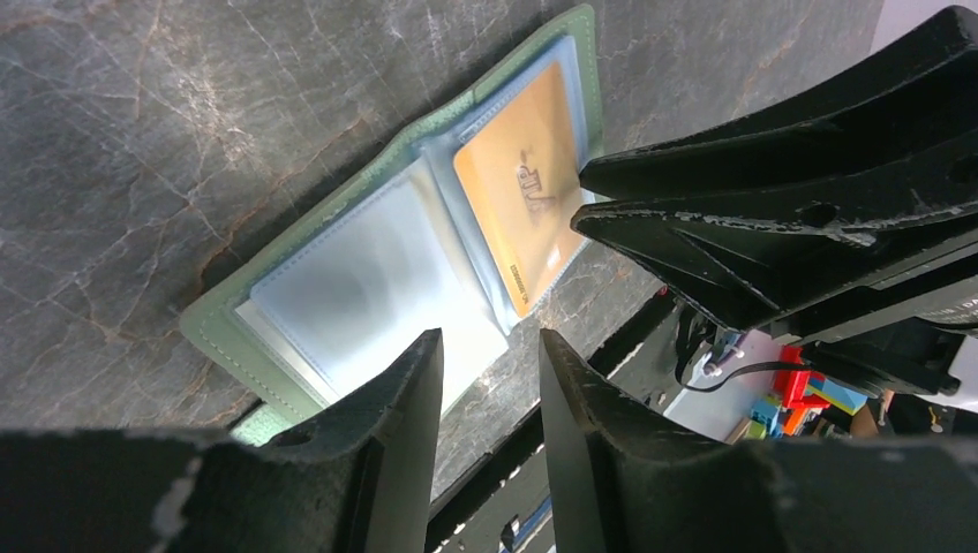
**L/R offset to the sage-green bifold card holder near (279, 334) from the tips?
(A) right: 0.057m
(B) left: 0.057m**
(B)

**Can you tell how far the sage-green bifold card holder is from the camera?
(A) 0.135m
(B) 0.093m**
(A)

